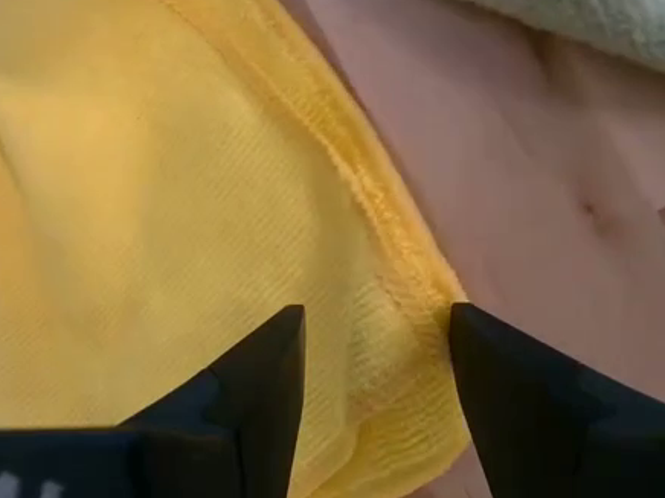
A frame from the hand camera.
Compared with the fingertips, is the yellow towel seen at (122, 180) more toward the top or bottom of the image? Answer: Top.
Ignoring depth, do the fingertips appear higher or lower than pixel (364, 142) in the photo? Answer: Lower.
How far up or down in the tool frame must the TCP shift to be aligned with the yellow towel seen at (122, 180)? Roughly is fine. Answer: Up: 0.02 m.
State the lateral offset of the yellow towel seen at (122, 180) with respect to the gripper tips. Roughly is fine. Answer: Left: 0.07 m.
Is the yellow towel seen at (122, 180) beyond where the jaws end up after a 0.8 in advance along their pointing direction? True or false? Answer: True.
